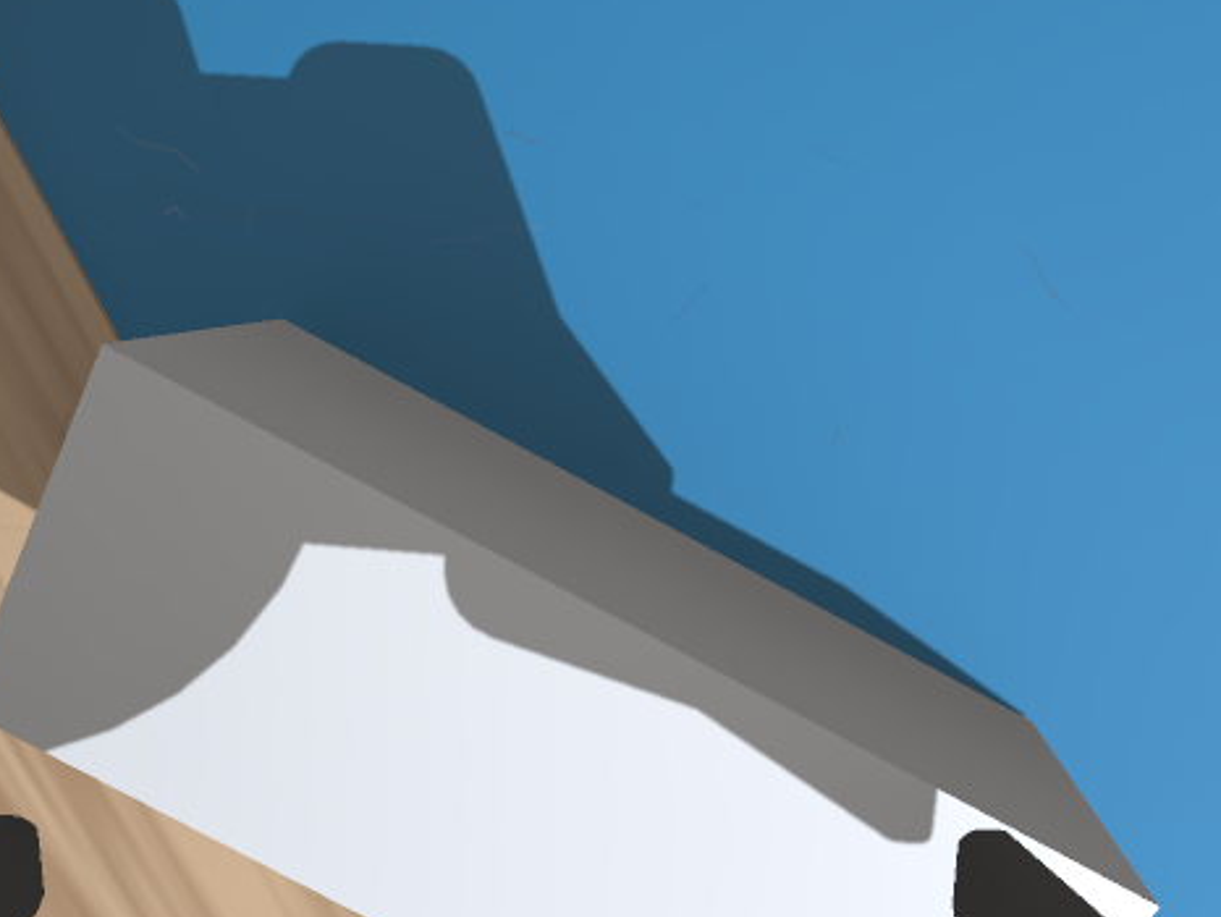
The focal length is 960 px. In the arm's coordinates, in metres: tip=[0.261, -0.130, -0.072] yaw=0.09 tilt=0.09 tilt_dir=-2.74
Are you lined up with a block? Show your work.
Block: pixel (522, 721)
Where the gripper would land: (523, 804)
Gap right in the image ≈ 0.001 m
Gap up in the image ≈ 0.008 m
Image right, in the arm's axes = (cos(yaw), sin(yaw)) = (cos(0.09), sin(0.09)) = (0.996, 0.090)
Image up, in the arm's axes = (-sin(yaw), cos(yaw)) = (-0.090, 0.996)
Move = gap right × image right + gap up × image up = 0.001 × (0.996, 0.090) + 0.008 × (-0.090, 0.996) = (0.000, 0.008) m
New position = tip + move = (0.261, -0.130) + (0.000, 0.008) = (0.261, -0.122) m
Length of the move = √(0.000² + 0.008²) = 0.008 m
Lined up (within 0.02 m)? 0.008 < 0.02, so yes
